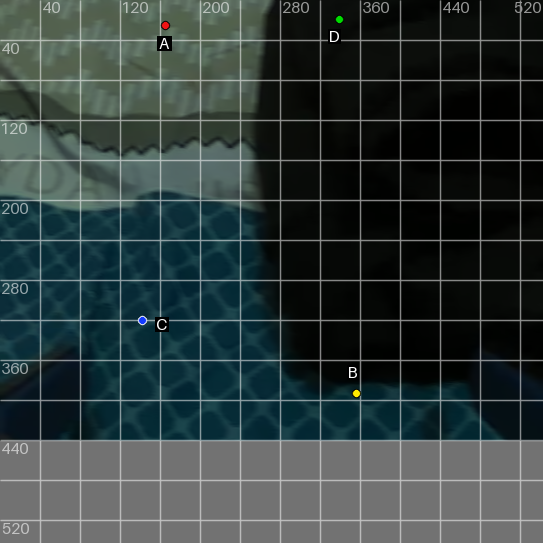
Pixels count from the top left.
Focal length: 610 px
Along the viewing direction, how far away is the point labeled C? Looking through the camera, the point labeled C is about 19.3 cm away.
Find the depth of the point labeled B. By my estimate, the point labeled B is 17.8 cm from the camera.
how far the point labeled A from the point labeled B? The distance of the point labeled A from the point labeled B is about 20.2 cm.
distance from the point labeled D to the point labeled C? The Euclidean distance from the point labeled D to the point labeled C measures 12.4 cm.
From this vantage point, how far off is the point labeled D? The distance from the camera to the point labeled D comes out to 20.8 cm.
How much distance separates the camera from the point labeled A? The z-distance from the camera to the point labeled A is 29.0 cm.
